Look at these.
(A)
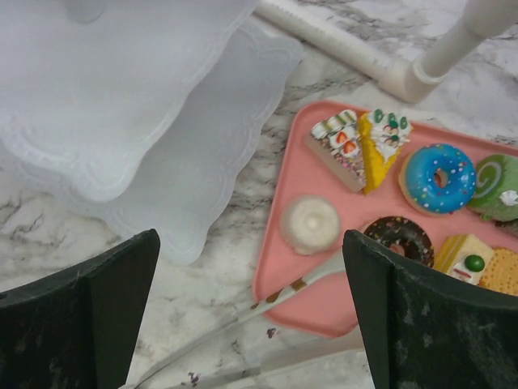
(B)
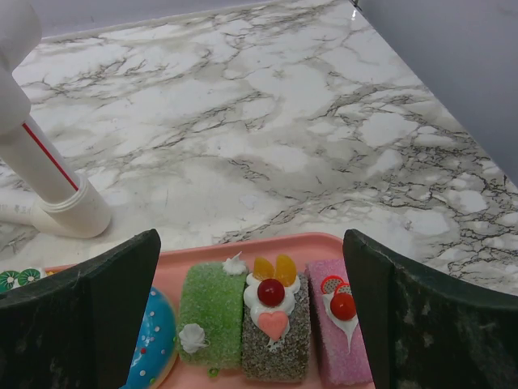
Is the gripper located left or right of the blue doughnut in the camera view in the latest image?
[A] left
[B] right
B
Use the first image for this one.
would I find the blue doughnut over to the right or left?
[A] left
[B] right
B
